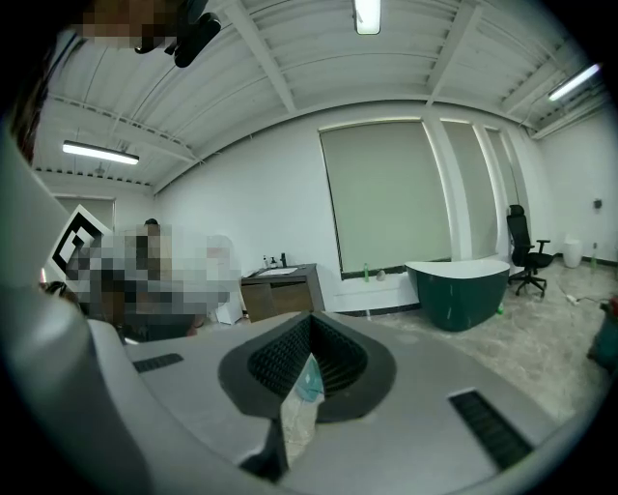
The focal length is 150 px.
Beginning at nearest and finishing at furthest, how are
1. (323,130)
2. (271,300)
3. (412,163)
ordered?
(271,300) < (412,163) < (323,130)

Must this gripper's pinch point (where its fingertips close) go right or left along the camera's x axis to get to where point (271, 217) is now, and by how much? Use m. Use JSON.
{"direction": "left", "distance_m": 0.513}

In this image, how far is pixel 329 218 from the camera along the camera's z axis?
5.534 ft

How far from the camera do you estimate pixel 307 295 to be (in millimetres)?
1312

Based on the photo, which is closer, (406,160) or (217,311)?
(406,160)

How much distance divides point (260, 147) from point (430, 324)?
307.5cm

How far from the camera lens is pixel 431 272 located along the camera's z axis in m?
1.137

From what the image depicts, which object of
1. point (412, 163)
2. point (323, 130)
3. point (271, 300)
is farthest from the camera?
point (323, 130)

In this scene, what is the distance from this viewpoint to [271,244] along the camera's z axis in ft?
6.176

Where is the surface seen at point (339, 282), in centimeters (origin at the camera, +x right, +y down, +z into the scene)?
(33.8, 48.0, 171.5)

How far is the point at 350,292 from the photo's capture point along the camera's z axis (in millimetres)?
1693

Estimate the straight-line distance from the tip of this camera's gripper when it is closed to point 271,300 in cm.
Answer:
143.8

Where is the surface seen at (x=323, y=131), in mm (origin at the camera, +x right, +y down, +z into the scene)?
(160, -1558, 1752)

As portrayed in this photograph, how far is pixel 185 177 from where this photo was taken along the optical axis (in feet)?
7.523

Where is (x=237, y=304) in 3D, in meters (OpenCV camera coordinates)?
(-1.138, 0.930, 1.993)

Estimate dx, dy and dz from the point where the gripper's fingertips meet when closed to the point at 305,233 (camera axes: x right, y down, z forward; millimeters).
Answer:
(-65, -172, 1658)

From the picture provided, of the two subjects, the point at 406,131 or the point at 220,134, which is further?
the point at 220,134

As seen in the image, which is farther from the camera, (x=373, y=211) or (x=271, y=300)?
(x=373, y=211)

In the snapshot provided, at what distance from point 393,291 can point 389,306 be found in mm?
207

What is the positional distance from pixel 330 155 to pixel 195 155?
2.369 m

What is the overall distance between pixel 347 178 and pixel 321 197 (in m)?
0.456

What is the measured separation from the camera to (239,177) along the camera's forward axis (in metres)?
1.946

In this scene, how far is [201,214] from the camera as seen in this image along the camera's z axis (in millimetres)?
2197

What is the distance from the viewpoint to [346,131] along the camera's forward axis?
1691 millimetres

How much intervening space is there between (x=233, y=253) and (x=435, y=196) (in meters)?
2.939

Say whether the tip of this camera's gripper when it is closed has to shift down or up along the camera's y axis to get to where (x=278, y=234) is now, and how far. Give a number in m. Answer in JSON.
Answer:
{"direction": "up", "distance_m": 0.166}

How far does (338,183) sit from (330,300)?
1.498 metres
